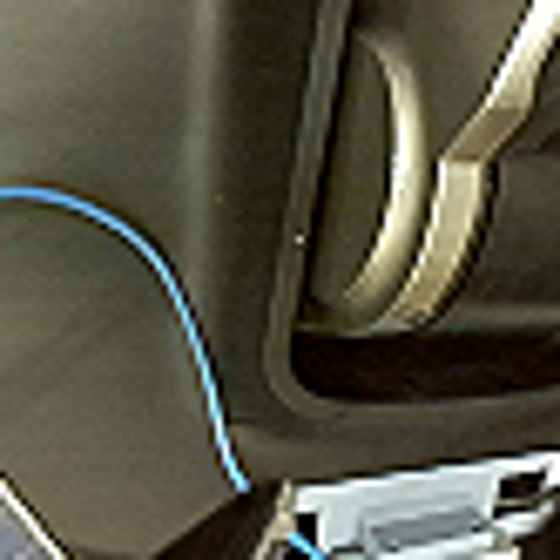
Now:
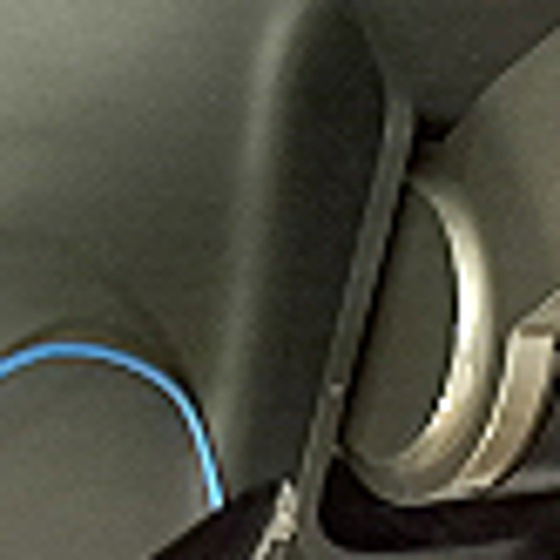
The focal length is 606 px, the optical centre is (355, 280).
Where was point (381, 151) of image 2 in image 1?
[321, 2]
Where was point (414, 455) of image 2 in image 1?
[368, 283]
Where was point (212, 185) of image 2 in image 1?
[168, 50]
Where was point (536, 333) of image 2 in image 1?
[466, 159]
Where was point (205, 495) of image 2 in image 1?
[184, 349]
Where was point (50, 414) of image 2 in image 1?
[29, 265]
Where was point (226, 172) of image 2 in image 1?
[181, 37]
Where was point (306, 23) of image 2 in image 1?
out of view
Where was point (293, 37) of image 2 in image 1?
out of view
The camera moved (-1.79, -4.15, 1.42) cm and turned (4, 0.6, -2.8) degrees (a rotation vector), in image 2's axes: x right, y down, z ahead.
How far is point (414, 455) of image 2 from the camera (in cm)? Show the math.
Same point in image 1: (368, 283)
Lens distortion: small
Without the rotation = (368, 283) rotated by (-4, -0.6, 2.8) degrees = (360, 326)
Parallax in y = 326 - 455 = -129 px
Pixels from centre = 326 - 280 = 46 px
Depth = (focal length · move down - pixels from centre · move ahead) / parallax = (606 · (-4.15) - 46 · 1.42) / (-129) = (-2514.9 - 65.32) / (-129) = -2580.22 / (-129) = 20.0 cm
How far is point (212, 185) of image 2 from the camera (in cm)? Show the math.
Same point in image 1: (168, 50)
Lens distortion: small
Without the rotation = (168, 50) rotated by (-4, -0.6, 2.8) degrees = (176, 88)
Parallax in y = 88 - 185 = -97 px
Pixels from centre = 88 - 280 = -192 px
Depth = (focal length · move down - pixels from centre · move ahead) / parallax = (606 · (-4.15) - (-192) · 1.42) / (-97) = (-2514.9 - (-272.64)) / (-97) = -2242.26 / (-97) = 23.1 cm
